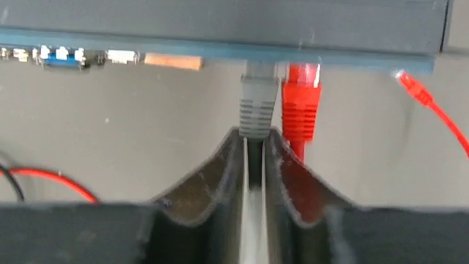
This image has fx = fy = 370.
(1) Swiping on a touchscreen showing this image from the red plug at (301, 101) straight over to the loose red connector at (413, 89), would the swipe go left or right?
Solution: right
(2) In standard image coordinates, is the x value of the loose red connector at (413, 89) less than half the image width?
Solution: no
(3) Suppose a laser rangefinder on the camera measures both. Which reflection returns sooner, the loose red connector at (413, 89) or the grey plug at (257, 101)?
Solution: the grey plug
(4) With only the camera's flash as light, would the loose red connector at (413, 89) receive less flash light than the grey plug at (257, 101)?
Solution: yes
